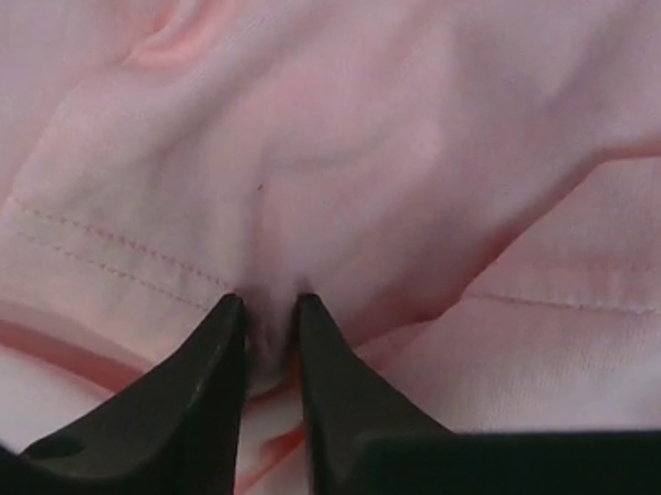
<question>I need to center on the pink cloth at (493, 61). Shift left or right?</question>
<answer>Right</answer>
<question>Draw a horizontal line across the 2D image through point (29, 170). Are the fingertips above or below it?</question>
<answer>Below</answer>
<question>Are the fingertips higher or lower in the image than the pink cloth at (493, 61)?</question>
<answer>Lower</answer>
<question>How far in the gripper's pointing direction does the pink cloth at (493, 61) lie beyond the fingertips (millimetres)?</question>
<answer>13 mm</answer>
